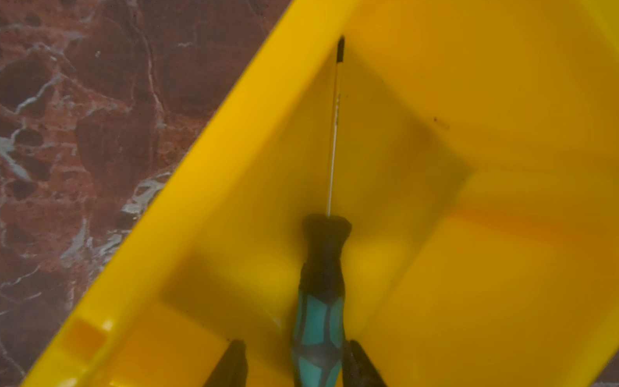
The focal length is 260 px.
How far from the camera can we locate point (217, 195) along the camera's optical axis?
0.218ft

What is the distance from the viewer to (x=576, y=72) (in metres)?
0.073

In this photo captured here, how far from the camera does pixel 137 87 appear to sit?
0.110 metres

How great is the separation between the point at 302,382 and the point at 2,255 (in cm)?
14.0

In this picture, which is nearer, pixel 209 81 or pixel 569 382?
pixel 569 382

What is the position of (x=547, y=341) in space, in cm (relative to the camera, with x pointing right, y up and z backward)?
(7.9, -4.6, -9.2)

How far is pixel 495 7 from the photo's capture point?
2.81 inches

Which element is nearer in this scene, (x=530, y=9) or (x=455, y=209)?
(x=530, y=9)

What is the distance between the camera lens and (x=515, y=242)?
0.372ft

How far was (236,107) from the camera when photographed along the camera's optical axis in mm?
63

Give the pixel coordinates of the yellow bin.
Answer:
[493, 249]

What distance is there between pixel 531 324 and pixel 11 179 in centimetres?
21.0

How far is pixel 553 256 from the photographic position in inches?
3.97

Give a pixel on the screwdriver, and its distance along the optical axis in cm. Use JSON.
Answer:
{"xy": [318, 331], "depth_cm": 11.0}

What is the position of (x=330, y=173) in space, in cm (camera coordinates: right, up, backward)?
(1.0, 0.9, -12.9)

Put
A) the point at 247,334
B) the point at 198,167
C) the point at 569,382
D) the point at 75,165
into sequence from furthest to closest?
the point at 247,334, the point at 75,165, the point at 569,382, the point at 198,167

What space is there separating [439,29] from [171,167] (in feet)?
0.374

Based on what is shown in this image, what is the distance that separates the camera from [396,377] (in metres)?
0.122

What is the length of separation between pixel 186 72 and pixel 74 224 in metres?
0.080
